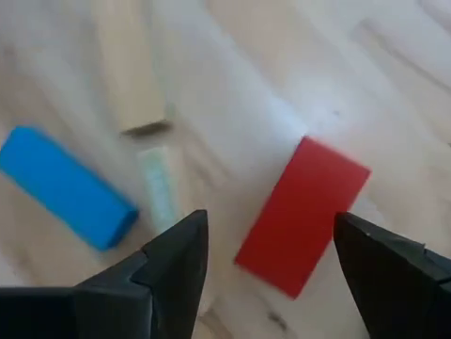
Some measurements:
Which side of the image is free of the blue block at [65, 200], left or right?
right
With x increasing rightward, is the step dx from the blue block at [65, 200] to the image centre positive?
yes
